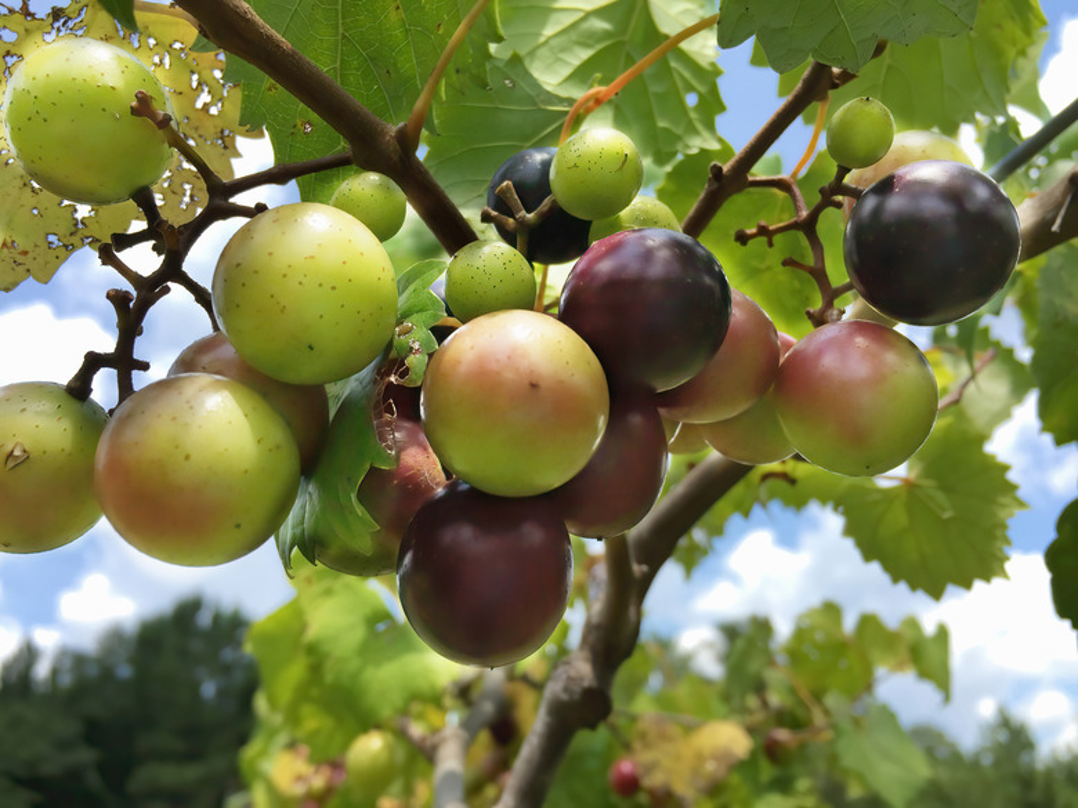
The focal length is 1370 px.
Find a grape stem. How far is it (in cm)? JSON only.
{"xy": [629, 75], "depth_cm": 23.1}
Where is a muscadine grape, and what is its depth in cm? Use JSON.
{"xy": [196, 470], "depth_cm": 16.4}
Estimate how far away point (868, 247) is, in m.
0.187
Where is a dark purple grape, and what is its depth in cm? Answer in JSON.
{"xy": [484, 575], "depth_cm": 16.8}
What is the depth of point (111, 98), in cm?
17.1
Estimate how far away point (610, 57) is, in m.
0.316
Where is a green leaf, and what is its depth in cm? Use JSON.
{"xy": [337, 484], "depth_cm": 17.3}
